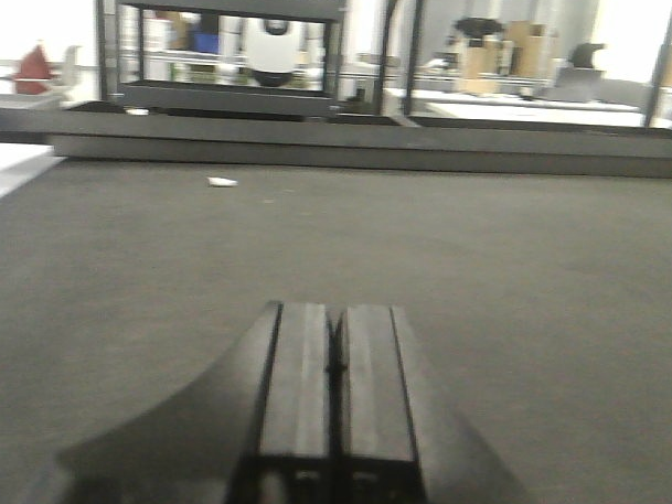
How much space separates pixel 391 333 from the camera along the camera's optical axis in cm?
10.8

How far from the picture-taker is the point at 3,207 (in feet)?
2.22

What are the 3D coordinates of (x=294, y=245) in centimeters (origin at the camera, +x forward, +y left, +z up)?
(61.7, 4.8, 0.8)

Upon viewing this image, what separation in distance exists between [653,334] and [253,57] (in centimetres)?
230.5

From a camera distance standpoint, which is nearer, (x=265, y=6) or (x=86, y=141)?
(x=86, y=141)

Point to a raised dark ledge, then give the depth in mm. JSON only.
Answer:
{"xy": [368, 151], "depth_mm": 983}

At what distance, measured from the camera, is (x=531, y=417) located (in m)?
0.36

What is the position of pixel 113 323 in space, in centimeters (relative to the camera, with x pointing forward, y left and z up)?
(43.1, 17.6, -5.6)

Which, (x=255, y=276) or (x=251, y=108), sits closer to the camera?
(x=255, y=276)

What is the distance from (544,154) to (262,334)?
3.351 ft

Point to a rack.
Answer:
[230,51]

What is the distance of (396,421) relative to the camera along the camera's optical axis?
83mm

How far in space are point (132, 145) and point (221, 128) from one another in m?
0.15

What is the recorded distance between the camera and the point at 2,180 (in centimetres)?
81.7

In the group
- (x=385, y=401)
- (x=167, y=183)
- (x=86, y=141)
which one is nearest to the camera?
(x=385, y=401)

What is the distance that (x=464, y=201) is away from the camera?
33.02 inches

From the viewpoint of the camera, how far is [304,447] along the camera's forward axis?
7.6cm

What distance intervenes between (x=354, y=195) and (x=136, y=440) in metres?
0.76

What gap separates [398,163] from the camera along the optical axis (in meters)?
1.00
